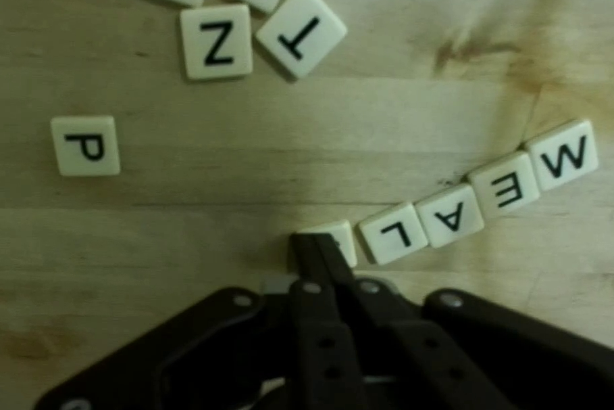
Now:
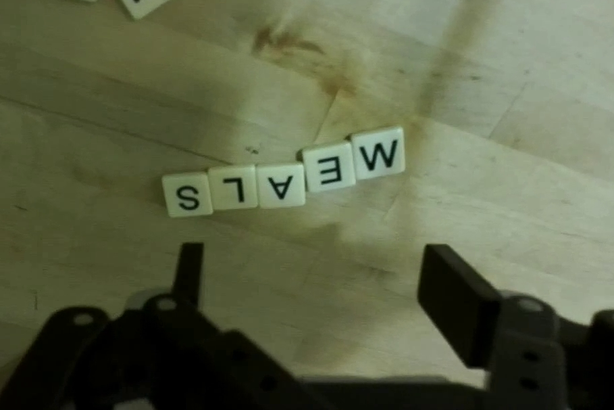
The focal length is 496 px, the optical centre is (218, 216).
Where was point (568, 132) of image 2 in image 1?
out of view
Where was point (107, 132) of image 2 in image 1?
[277, 208]
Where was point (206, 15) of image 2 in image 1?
[375, 49]
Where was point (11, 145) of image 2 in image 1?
[175, 251]
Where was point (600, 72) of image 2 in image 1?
out of view
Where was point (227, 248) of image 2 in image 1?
hidden
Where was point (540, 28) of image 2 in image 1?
out of view
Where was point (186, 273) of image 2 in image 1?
on the gripper
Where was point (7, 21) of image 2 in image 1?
[155, 124]
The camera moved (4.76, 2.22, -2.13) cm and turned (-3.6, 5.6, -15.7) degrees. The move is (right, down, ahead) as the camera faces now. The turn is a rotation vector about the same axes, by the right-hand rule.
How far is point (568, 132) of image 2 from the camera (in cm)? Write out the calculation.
Same point in image 1: out of view, so can't triangulate
Depth: about 18.3 cm
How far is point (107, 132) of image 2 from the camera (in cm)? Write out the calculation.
Same point in image 1: (277, 208)
Lens distortion: small
Without the rotation = (277, 208) rotated by (3.6, -5.6, 15.7) degrees = (233, 187)
Shift in x = 233 - 107 = 126 px
Pixels from centre = 233 - 218 = 15 px
Depth = (focal length * move right - pixels from centre * move ahead) / shift = (496 * 4.76 - 15 * (-2.13)) / 126 = (2360.96 - (-31.95)) / 126 = 2392.91 / 126 = 19.0 cm
